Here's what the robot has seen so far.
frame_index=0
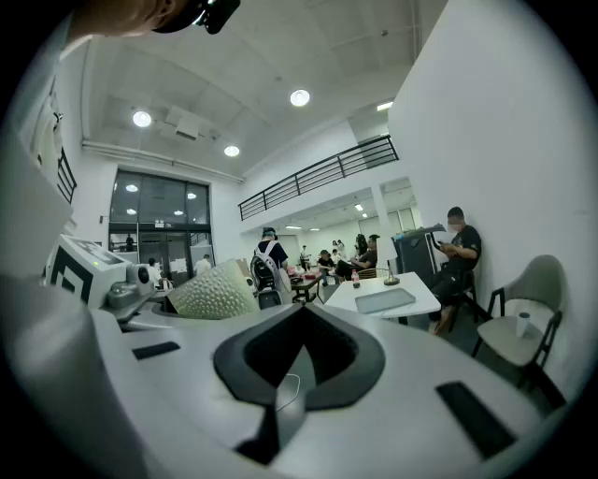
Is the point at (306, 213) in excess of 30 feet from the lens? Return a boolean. False
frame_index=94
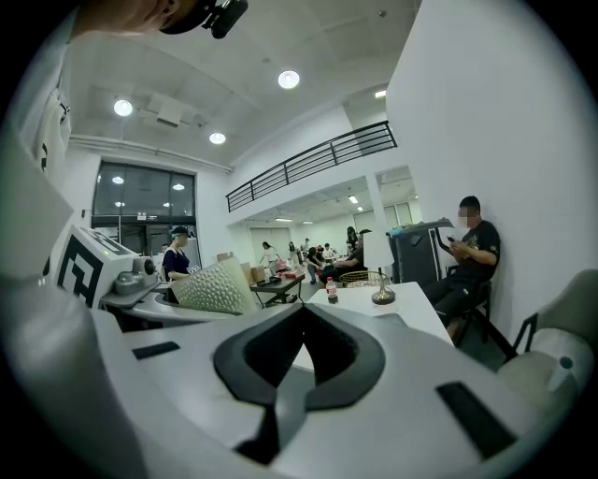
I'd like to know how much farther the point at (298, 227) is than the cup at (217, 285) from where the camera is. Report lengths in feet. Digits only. 23
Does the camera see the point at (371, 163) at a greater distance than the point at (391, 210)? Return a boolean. False
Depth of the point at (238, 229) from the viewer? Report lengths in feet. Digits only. 19
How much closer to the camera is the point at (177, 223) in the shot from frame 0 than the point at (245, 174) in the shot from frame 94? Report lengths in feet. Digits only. 3
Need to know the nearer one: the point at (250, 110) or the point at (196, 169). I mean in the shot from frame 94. point at (250, 110)
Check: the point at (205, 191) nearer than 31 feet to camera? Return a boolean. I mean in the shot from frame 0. True
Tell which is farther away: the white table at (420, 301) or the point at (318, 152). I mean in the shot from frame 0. point at (318, 152)
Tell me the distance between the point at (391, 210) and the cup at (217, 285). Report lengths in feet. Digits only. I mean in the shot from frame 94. 24
